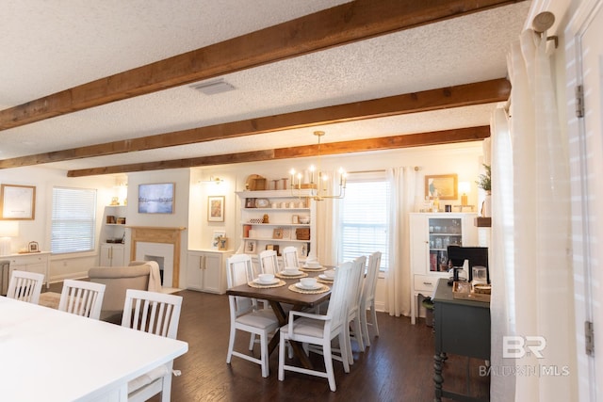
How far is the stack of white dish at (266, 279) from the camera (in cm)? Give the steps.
Endpoints: (253, 280), (279, 280)
Physical size ~ 27.8 cm
Apparent size = 279 - 253 = 26 px
Focal length ~ 320 px
Distance = focal length * physical size / apparent size = 320 * 27.8 / 26 = 342.2 cm
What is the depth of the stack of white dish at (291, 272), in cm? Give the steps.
Endpoints: (279, 273), (303, 272)
Physical size ~ 29.5 cm
Apparent size = sqrt((303 - 279)**2 + (273 - 272)**2) = 24 px
Distance = focal length * physical size / apparent size = 320 * 29.5 / 24 = 393.3 cm
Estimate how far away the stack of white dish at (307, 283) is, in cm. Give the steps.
Endpoints: (294, 284), (322, 284)
Physical size ~ 28.5 cm
Apparent size = 322 - 294 = 28 px
Distance = focal length * physical size / apparent size = 320 * 28.5 / 28 = 325.7 cm
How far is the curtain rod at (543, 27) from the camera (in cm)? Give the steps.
Endpoints: (549, 11), (554, 48)
Physical size ~ 15.2 cm
Apparent size = sqrt((554 - 549)**2 + (48 - 11)**2) = 37 px
Distance = focal length * physical size / apparent size = 320 * 15.2 / 37 = 131.5 cm
